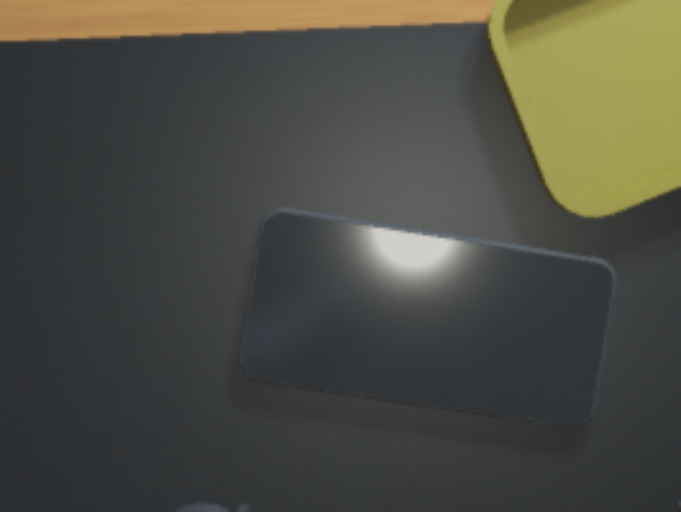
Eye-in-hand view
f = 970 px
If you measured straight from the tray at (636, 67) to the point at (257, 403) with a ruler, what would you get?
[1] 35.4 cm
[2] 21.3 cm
[2] 21.3 cm

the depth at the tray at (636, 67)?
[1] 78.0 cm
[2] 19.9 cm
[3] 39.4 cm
[3] 39.4 cm

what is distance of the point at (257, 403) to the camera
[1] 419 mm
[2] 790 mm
[1] 419 mm

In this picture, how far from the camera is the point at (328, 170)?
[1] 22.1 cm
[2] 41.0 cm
[2] 41.0 cm

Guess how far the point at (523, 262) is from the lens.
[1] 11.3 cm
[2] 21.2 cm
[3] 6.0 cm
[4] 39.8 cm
[4] 39.8 cm

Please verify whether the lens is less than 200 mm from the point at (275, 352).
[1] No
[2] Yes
[1] No

